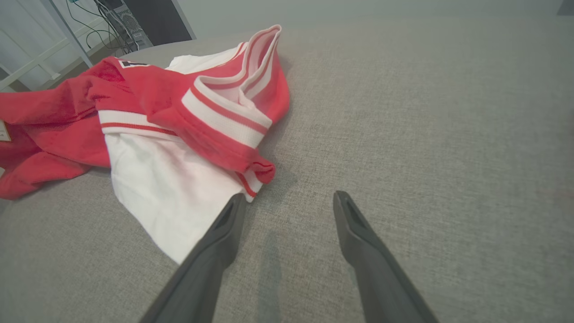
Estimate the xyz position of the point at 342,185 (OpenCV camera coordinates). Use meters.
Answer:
(0.034, 0.015, 0.130)

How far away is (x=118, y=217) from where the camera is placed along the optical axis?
16.6 centimetres

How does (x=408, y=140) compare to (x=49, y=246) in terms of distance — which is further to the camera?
(x=49, y=246)

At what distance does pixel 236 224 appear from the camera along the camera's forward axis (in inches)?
3.31

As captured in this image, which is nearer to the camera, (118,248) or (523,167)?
(523,167)

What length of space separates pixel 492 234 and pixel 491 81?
0.411 feet

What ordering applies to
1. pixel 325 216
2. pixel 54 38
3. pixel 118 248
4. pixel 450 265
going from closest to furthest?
pixel 450 265 < pixel 325 216 < pixel 118 248 < pixel 54 38

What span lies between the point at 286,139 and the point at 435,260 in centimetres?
11.3

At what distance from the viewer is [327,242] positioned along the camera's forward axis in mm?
113

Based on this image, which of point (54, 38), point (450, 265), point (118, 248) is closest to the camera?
point (450, 265)

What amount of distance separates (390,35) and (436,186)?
19.4 centimetres

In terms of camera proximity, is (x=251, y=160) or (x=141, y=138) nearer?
(x=251, y=160)

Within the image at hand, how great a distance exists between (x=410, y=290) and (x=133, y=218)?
0.179 metres

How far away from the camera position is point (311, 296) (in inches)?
3.97

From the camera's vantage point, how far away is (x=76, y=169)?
0.215m

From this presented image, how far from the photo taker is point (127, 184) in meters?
0.146

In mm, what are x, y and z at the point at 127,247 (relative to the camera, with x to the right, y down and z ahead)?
(-109, 60, 148)

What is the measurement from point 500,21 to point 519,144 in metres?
0.176

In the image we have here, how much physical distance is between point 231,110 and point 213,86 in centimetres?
3.2

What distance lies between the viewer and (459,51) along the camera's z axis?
0.624 feet

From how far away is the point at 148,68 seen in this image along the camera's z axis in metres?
0.161

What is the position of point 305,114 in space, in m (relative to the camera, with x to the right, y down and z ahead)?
(0.015, -0.037, 0.178)

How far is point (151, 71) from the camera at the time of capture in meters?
0.157
